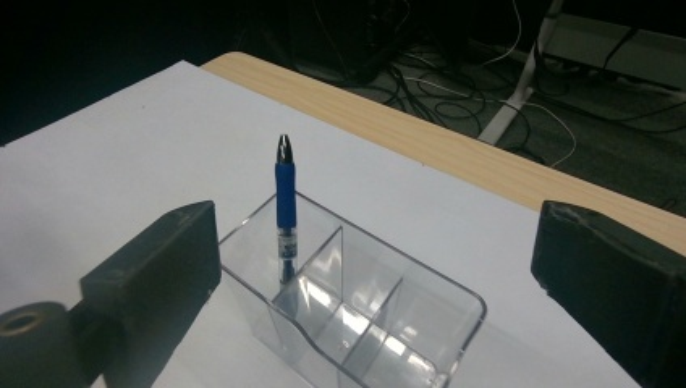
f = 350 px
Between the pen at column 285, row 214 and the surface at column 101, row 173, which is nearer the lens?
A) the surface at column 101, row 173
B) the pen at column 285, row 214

B) the pen at column 285, row 214

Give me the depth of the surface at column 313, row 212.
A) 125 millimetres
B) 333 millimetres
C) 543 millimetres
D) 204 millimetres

D) 204 millimetres

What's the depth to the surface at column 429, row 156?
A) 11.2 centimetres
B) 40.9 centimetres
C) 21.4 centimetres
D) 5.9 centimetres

B) 40.9 centimetres

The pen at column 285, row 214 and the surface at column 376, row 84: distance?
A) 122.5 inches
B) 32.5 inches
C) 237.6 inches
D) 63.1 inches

D) 63.1 inches

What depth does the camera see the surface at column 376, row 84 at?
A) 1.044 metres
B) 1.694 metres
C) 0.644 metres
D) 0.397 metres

B) 1.694 metres

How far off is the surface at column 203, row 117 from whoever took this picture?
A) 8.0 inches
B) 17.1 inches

B) 17.1 inches

